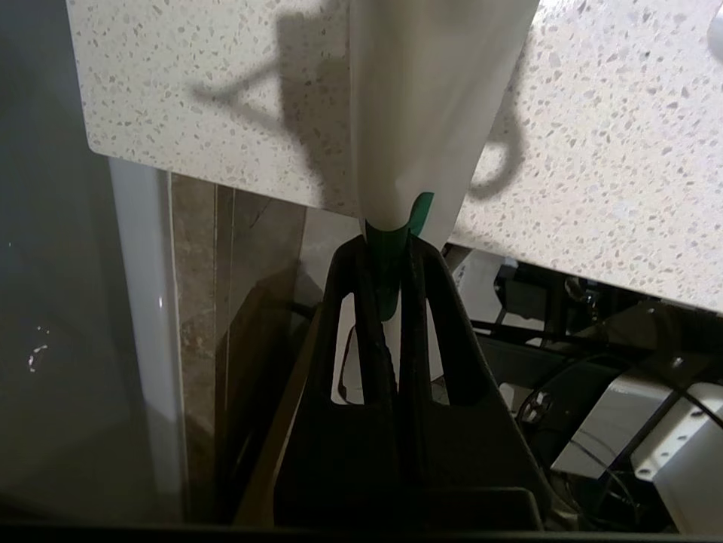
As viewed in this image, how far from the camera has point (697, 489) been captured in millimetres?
450

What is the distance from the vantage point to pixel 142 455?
1.01 m

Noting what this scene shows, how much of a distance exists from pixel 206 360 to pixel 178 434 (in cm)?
19.9

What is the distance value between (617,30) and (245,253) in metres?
0.68

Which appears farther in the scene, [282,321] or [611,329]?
[282,321]

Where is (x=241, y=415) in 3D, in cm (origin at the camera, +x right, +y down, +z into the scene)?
(-27.6, 32.8, 110.7)

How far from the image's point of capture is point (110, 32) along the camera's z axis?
0.27 metres

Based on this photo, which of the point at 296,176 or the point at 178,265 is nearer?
the point at 296,176

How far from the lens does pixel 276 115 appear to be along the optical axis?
0.28 m

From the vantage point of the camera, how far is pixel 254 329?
3.369 feet

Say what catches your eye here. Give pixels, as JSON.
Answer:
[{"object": "clear sleeve", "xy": [428, 113]}]

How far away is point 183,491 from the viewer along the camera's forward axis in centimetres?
101.4

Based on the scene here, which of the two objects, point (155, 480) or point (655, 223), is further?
point (155, 480)

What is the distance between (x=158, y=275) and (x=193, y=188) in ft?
0.49

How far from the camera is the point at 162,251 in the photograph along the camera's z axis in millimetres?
661

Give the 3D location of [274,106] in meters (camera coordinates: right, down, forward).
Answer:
(-0.050, -0.093, 0.278)

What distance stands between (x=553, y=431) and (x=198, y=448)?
27.74 inches

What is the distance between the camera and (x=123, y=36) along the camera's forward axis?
269 millimetres
